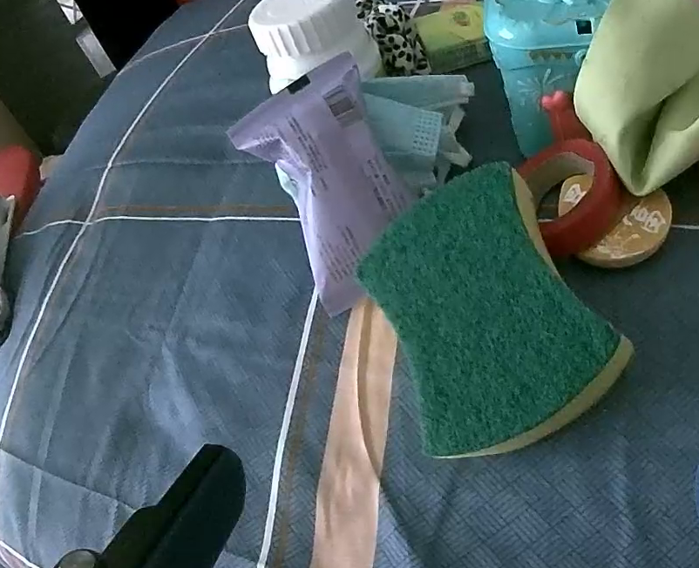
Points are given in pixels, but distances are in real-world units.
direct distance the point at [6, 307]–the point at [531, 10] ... 38.8 cm
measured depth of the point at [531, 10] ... 19.6 cm
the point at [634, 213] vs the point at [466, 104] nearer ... The point at [634, 213]
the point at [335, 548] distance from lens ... 18.7 cm
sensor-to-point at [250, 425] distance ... 23.0 cm
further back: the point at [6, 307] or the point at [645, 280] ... The point at [6, 307]
